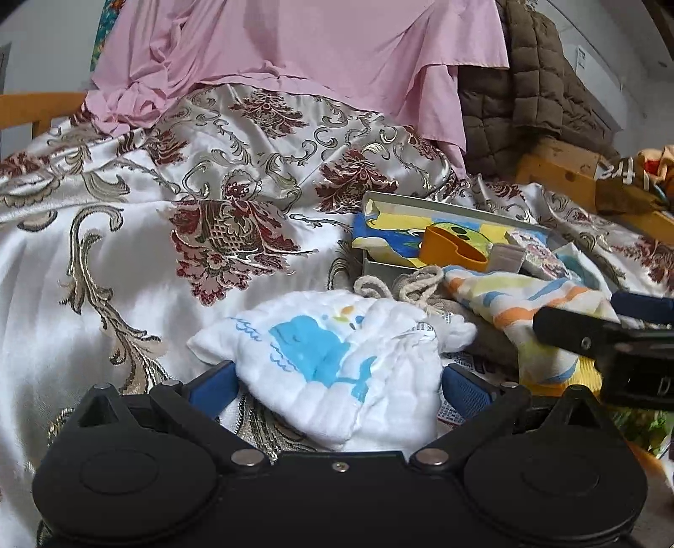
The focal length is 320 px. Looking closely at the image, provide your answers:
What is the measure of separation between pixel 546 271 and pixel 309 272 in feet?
0.763

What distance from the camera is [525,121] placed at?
0.607 m

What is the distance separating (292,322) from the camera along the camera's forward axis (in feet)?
0.553

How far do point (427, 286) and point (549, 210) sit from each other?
503mm

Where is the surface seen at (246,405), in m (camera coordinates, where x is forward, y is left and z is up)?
(0.137, 0.044, -0.054)

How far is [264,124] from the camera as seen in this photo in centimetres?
54.7

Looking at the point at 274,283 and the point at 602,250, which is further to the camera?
the point at 602,250

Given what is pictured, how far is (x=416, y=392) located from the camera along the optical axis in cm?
14.0

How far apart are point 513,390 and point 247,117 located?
1.986 feet

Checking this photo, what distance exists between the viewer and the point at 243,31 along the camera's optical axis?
68.8cm

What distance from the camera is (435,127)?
718 millimetres

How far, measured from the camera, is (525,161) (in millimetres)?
702

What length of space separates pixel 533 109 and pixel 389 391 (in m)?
0.808

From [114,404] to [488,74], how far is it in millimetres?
997

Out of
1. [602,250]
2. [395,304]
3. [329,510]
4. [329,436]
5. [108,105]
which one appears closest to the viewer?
[329,510]

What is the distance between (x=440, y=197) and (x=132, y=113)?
0.687 meters

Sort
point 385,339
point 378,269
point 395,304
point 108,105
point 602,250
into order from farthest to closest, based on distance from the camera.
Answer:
point 108,105 > point 602,250 > point 378,269 > point 395,304 > point 385,339

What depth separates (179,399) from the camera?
0.268 ft

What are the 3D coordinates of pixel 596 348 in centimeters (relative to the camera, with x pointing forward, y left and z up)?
(10.0, -10.9, -2.4)

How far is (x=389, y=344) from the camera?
0.166 meters

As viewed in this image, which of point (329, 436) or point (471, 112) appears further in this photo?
point (471, 112)

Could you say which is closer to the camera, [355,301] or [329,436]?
[329,436]

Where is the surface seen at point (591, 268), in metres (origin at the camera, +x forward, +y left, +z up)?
(0.294, -0.305, 0.028)
